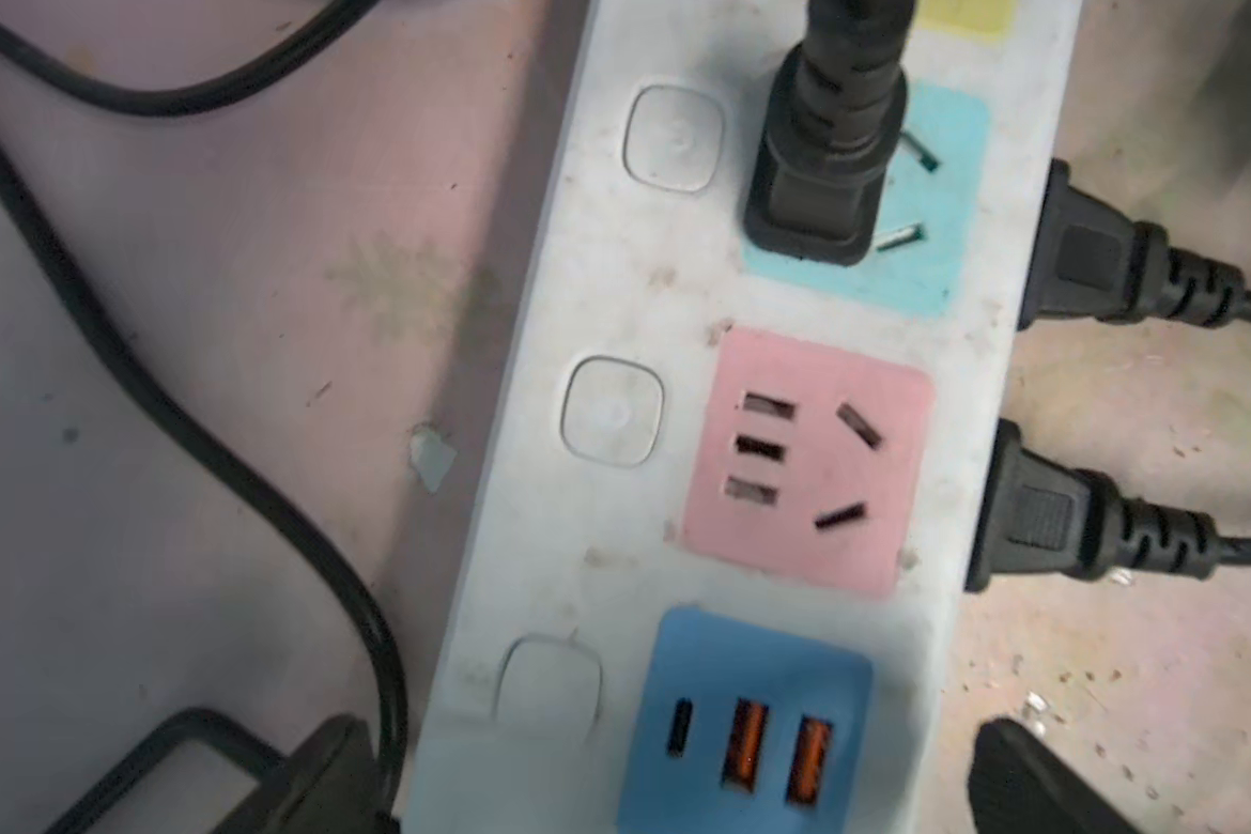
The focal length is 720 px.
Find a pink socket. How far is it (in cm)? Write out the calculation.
Position in the image: (807, 460)
Edges: (701, 439), (914, 486)
Size in pixels = √((914 − 701)² + (486 − 439)²) = 218 px
True size ≈ 3.3 cm
Distance = focal length × true size / size in pixels = 720 × 3.3 / 218 = 10.9 cm
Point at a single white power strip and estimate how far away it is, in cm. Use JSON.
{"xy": [540, 549], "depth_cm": 10.8}
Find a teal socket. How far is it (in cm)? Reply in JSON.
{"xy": [940, 249], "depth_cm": 10.9}
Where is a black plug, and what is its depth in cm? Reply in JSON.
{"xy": [818, 171], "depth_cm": 9.3}
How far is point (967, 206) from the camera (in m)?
0.110
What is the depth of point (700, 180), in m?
0.111
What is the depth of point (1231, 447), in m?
0.138
